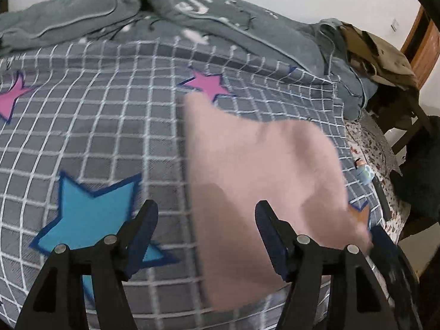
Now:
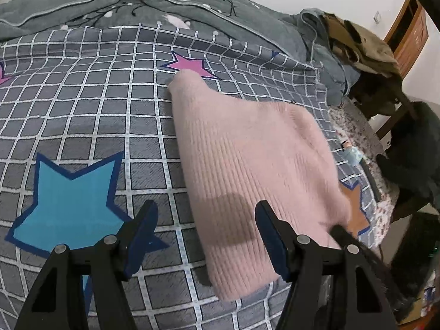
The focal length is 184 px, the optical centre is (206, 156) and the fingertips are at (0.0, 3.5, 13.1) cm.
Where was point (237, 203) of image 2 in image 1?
[242, 222]
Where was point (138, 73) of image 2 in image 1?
[156, 92]
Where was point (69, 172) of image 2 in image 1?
[90, 190]
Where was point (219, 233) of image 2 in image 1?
[222, 245]
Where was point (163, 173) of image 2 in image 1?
[179, 196]
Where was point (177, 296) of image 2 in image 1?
[182, 304]
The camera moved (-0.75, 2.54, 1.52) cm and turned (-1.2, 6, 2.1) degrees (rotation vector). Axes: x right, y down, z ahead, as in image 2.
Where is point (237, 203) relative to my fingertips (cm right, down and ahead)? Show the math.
Same point in image 1: (242, 222)
Lens distortion: too large to triangulate
Depth by eye ≈ 14.7 cm
Right of the camera = (x − centre x) × depth / focal length = (237 − 206) × 14.7 / 184 = 2.5 cm
Down from the camera = (y − centre y) × depth / focal length = (203 − 156) × 14.7 / 184 = 3.8 cm
Offset = (right, down, depth) − fingertips = (2.5, 3.8, 14.7) − (0.0, 3.5, 13.1) = (2.5, 0.3, 1.6) cm
Is that point where the fingertips would close? maybe
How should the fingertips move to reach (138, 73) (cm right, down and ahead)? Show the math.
Same point in image 1: (156, 92)
Lens distortion: too large to triangulate
Depth by eye ≈ 28.7 cm
Right of the camera ≈ -12.2 cm
Down from the camera ≈ -14.8 cm
Offset = (right, down, depth) − fingertips = (-12.2, -14.8, 28.7) − (0.0, 3.5, 13.1) = (-12.2, -18.3, 15.6) cm
Is that point where the fingertips would close? no
